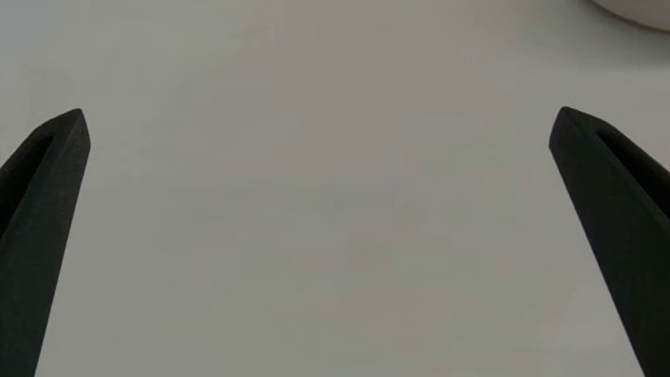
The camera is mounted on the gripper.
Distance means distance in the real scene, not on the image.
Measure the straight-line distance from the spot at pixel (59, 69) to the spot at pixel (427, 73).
Close to 7.2 inches.

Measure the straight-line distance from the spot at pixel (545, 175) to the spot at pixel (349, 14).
Close to 5.6 inches.

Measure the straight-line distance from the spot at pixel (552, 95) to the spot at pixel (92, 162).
Close to 8.0 inches.

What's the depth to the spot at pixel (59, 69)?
Looks like 11.7 inches.

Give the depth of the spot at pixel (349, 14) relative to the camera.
Close to 12.9 inches.

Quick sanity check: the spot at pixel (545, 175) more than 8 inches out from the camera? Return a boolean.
true

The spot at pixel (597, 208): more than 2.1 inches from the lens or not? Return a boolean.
true

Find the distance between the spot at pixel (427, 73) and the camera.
The depth is 11.5 inches.

